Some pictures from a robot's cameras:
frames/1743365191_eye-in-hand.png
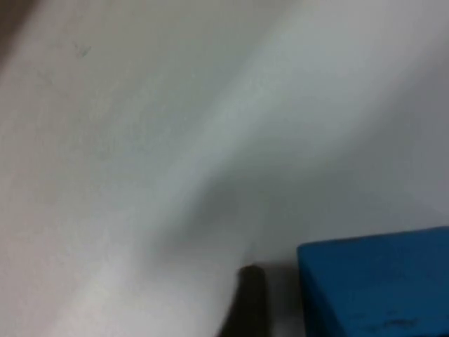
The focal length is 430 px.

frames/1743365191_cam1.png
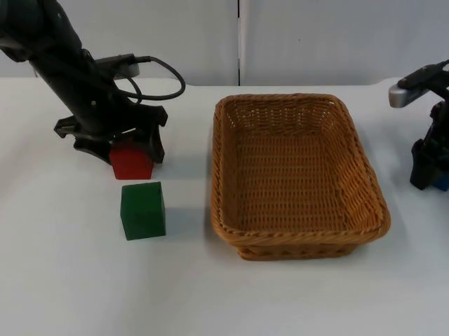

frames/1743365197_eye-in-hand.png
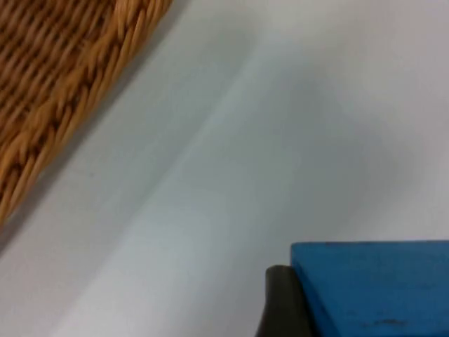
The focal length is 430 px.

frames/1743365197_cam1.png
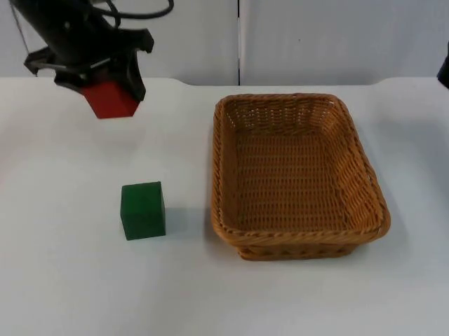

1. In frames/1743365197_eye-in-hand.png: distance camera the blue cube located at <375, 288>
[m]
Estimated at 0.094 m.
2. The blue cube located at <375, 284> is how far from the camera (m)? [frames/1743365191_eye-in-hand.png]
0.091 m from the camera.
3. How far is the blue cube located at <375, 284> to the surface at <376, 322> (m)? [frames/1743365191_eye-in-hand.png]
roughly 0.014 m
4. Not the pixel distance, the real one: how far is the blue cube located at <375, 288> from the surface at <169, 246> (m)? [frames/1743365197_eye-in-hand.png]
~0.185 m
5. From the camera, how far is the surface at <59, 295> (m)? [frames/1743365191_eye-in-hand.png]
The surface at <59, 295> sits about 0.123 m away.
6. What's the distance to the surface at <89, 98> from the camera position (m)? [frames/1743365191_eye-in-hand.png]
It's roughly 0.113 m from the lens.
